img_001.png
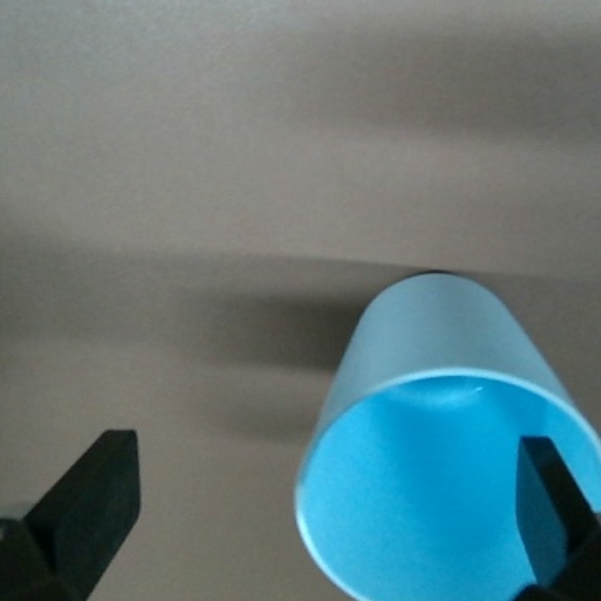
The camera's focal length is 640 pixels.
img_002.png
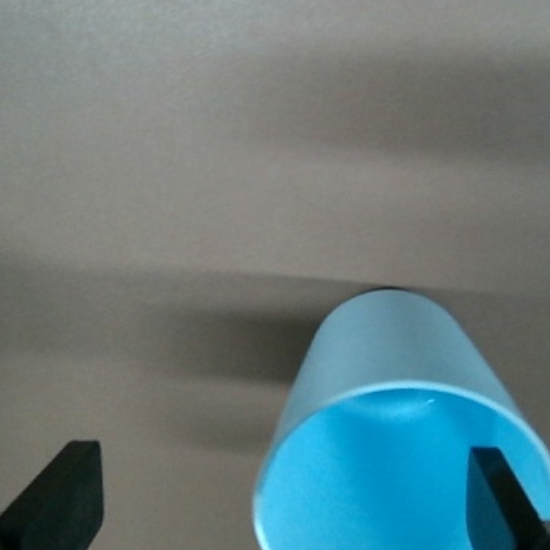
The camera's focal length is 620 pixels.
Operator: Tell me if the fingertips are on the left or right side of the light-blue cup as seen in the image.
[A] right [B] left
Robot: [B]
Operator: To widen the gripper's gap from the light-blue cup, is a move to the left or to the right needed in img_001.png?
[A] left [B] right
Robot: [A]
